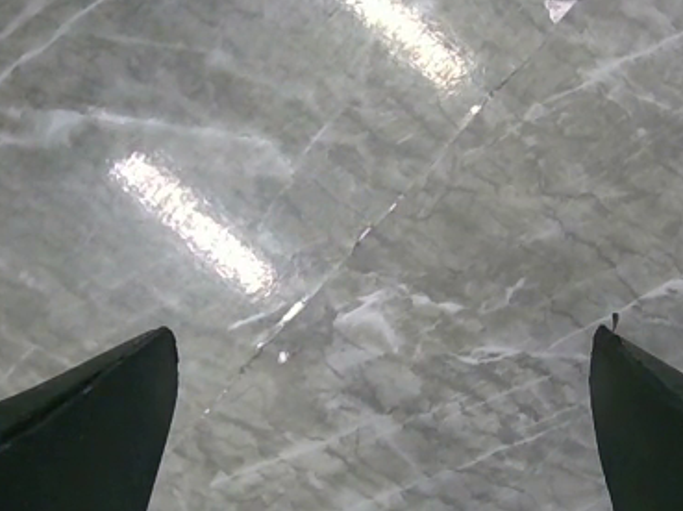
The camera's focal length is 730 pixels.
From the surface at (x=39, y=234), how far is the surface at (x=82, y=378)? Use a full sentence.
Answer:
The distance separating the surface at (x=39, y=234) and the surface at (x=82, y=378) is roughly 18.8 cm.
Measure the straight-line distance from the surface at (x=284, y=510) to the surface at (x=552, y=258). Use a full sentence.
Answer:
The direct distance between the surface at (x=284, y=510) and the surface at (x=552, y=258) works out to 14.1 cm.
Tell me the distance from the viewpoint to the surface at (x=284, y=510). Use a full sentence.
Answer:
The surface at (x=284, y=510) appears at a camera distance of 28.5 cm.
